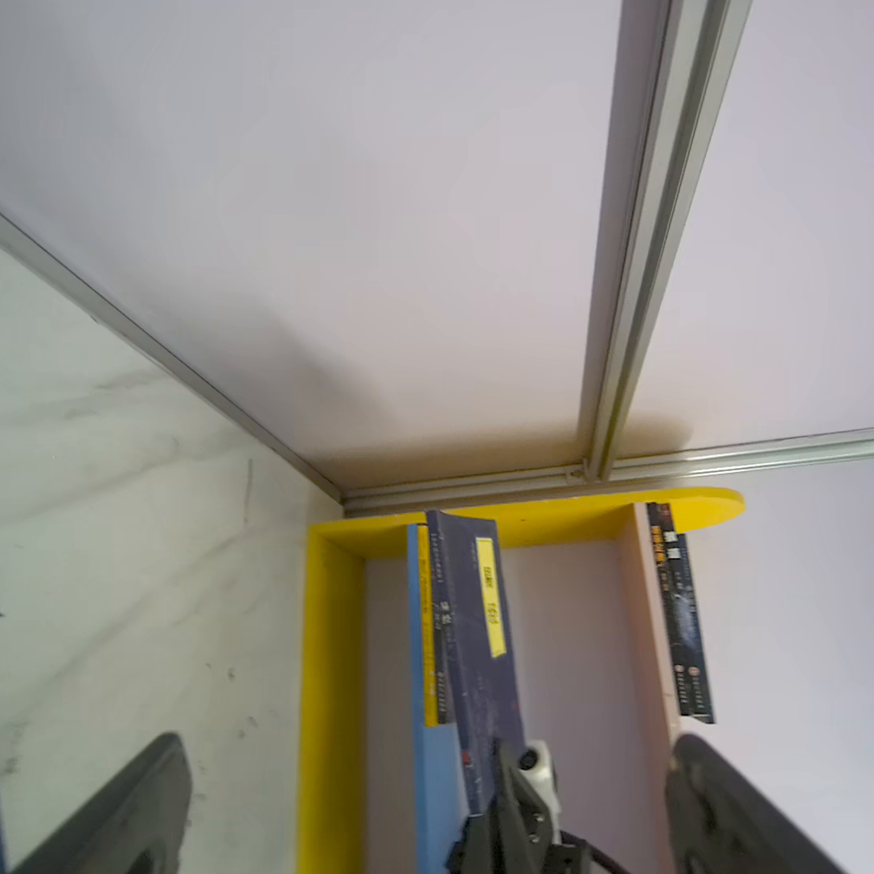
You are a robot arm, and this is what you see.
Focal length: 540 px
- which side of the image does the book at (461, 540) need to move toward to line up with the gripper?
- left
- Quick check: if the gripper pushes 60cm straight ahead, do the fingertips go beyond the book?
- yes
